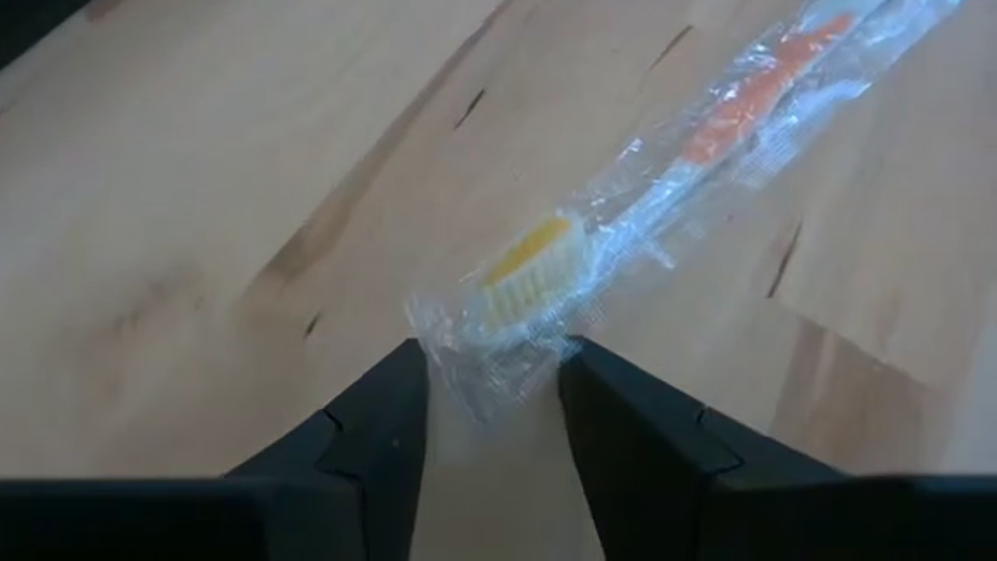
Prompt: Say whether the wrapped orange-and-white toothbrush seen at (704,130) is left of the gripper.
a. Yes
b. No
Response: b. No

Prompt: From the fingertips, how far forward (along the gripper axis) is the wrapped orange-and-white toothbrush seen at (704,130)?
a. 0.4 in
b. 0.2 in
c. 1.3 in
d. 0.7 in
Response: c. 1.3 in

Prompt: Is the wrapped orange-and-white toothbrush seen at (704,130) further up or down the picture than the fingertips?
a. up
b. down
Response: a. up

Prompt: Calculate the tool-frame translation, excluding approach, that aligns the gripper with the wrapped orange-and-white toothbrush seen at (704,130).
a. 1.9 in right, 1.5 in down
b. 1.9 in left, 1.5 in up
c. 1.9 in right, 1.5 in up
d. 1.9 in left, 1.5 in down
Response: c. 1.9 in right, 1.5 in up

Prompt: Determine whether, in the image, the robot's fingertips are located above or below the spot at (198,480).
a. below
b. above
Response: b. above

